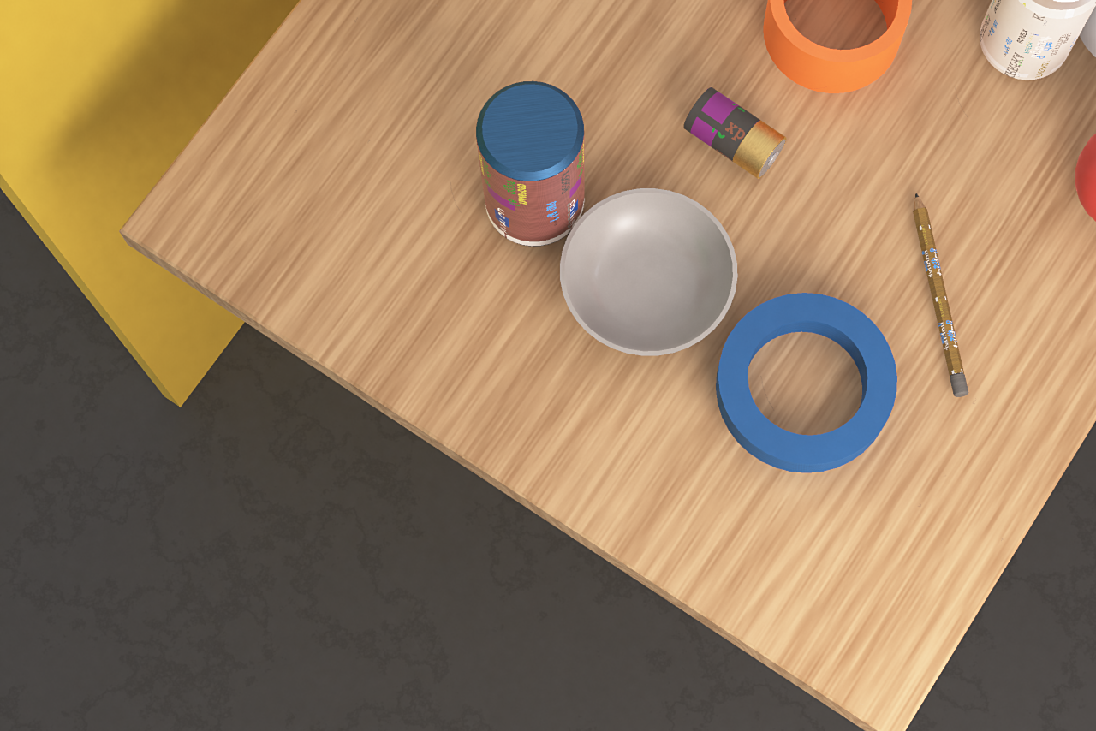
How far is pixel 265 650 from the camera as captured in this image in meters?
1.80

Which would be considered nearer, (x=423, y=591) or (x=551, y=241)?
(x=551, y=241)

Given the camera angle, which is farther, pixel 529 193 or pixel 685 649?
pixel 685 649

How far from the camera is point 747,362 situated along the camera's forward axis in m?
1.20

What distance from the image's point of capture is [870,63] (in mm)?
1248

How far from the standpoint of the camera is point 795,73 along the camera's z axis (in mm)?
1273

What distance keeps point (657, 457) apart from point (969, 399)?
8.09 inches

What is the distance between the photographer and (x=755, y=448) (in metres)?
1.19

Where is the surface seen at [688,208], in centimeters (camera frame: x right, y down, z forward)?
(9.2, -10.3, 123.4)

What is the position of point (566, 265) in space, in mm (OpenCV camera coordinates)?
(12, -64, 1222)

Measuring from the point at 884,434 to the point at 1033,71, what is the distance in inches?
10.60

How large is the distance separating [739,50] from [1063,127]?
0.22 m

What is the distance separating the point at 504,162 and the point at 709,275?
0.573 ft

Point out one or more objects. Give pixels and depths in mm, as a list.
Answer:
- battery [735,133]: 1242 mm

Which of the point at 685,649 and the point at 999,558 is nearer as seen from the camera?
the point at 999,558

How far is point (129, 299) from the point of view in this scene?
1.61m

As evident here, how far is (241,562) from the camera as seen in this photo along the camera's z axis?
5.981 ft

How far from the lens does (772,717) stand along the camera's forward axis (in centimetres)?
177.1
